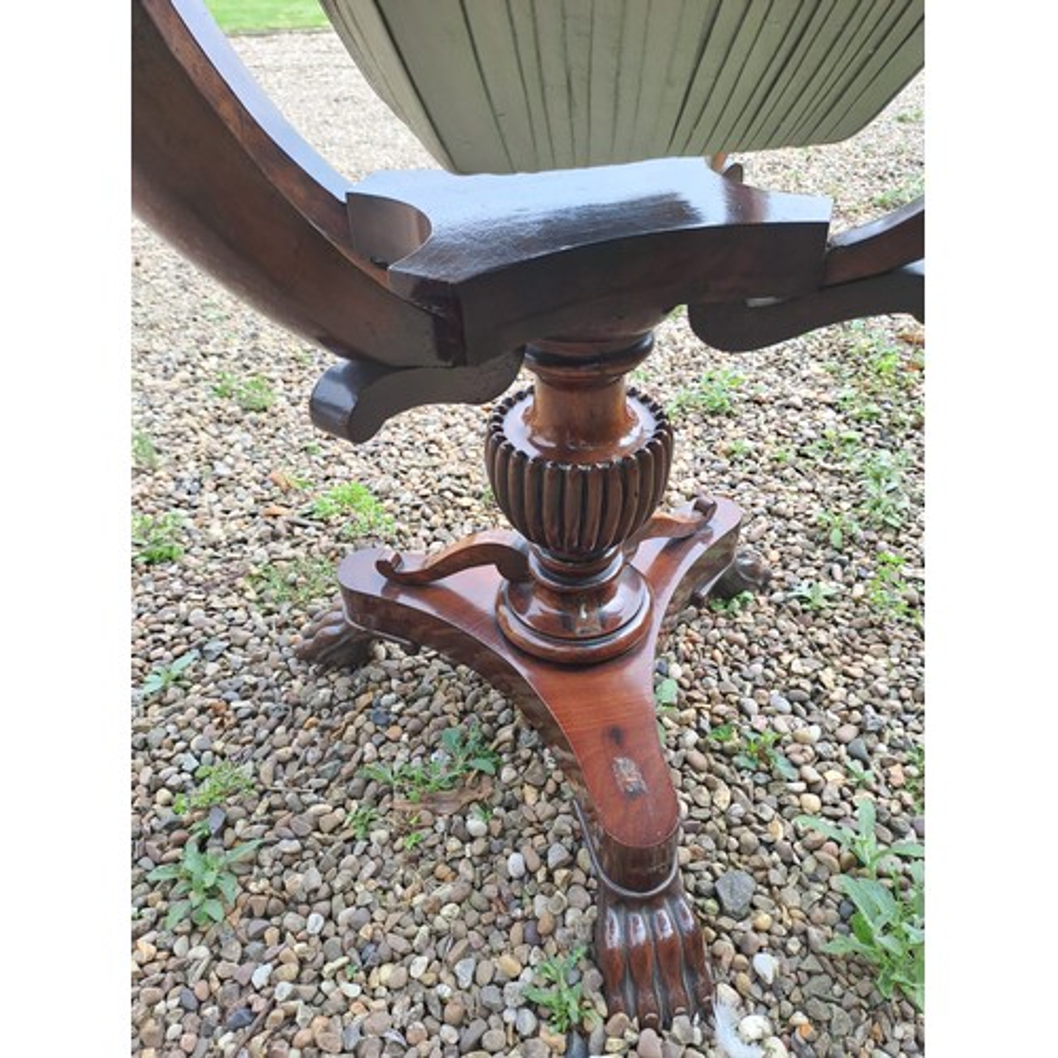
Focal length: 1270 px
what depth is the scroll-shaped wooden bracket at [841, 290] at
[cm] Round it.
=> 66 cm
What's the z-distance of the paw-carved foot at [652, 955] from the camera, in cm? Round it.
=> 73 cm
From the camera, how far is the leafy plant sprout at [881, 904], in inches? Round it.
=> 30 in
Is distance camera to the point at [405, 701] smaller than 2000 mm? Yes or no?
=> Yes
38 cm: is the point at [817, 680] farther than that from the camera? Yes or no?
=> Yes
